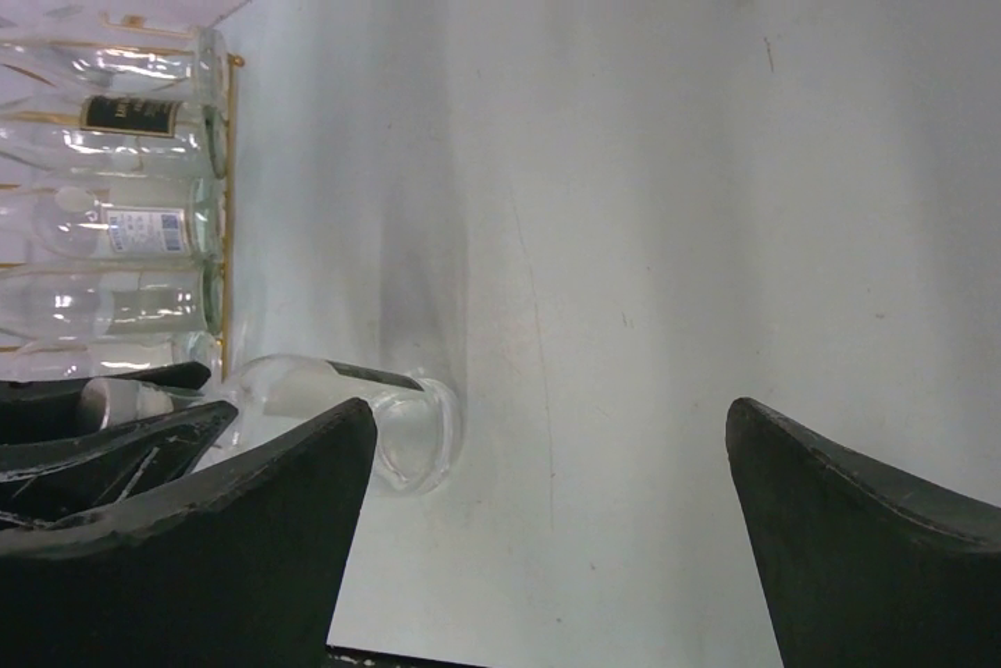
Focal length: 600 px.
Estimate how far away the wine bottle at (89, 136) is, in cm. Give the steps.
Physical size ≈ 7.3 cm
Opposite edges: (88, 170), (92, 96)
Size in the image = √((92 − 88)² + (170 − 96)²) = 74 px
Distance = focal length × physical size / size in the image = 600 × 7.3 / 74 = 59.2 cm
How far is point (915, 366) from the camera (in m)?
0.316
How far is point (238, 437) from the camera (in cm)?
33.9
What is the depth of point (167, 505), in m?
0.081
